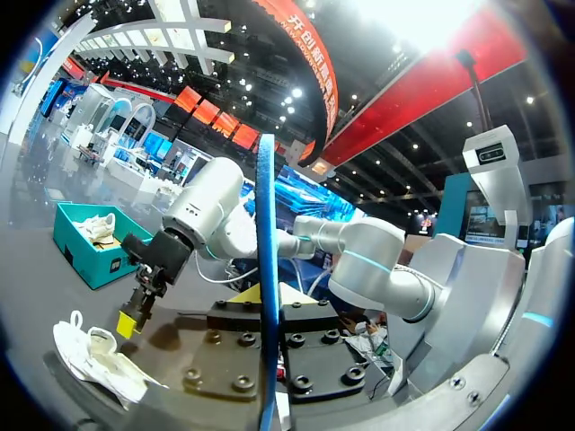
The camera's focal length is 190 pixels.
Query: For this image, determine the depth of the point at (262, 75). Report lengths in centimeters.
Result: Depth: 450 centimeters.
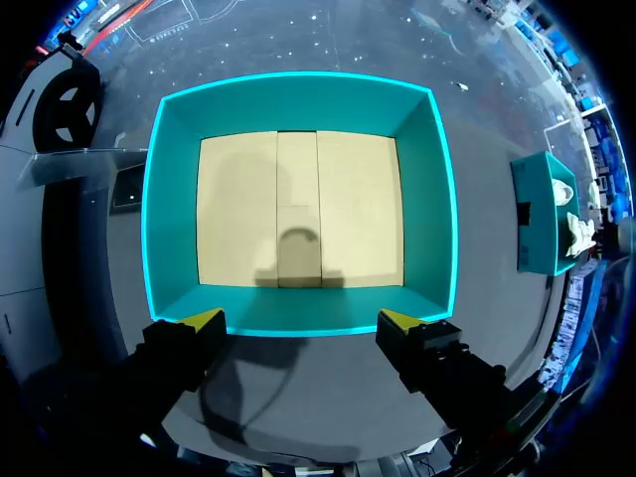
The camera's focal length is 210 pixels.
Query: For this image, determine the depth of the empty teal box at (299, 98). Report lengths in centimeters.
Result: Depth: 24 centimeters.
